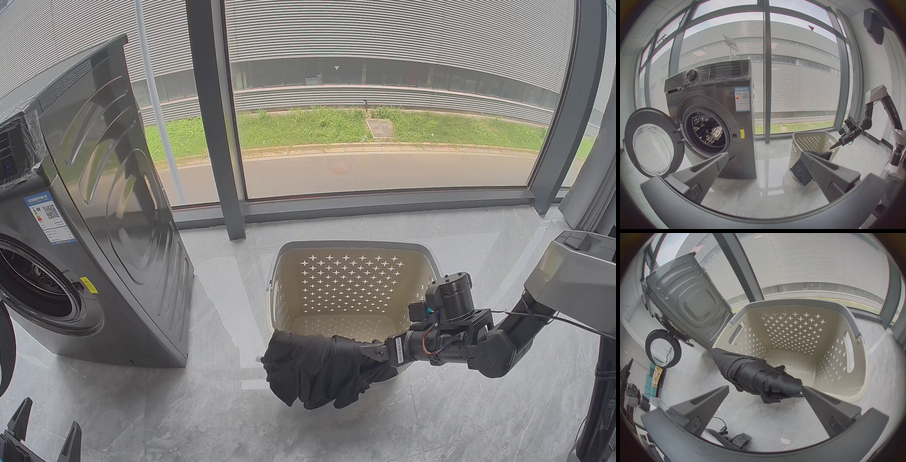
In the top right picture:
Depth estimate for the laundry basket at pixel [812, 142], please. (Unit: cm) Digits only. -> 65.2
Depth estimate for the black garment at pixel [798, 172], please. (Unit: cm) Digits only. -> 39.3
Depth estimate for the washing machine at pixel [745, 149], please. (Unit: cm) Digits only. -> 42.3
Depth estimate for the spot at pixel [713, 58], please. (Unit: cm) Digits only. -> 76.6
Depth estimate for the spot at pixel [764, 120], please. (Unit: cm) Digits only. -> 94.1
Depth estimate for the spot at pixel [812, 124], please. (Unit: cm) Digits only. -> 121.4
